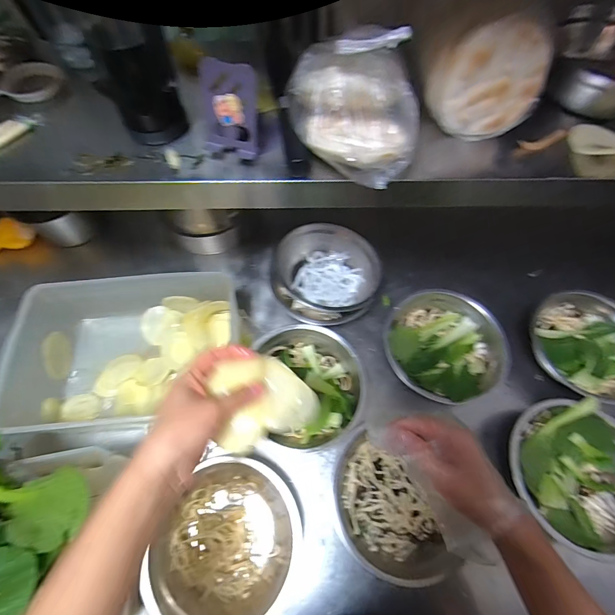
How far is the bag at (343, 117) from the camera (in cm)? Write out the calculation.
Edges: (368, 25), (367, 187)
Real size ≈ 16.7 cm
Size in pixels = sqrt((368 - 367)^2 + (187 - 25)^2) = 162 px
Focal length ≈ 330 px
Distance = focal length * real size / size in pixels = 330 * 16.7 / 162 = 34.0 cm
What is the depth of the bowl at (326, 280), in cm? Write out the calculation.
Edges: (270, 274), (382, 274)
Real size ≈ 20.4 cm
Size in pixels = 382 - 270 = 112 px
Distance = focal length * real size / size in pixels = 330 * 20.4 / 112 = 60.1 cm
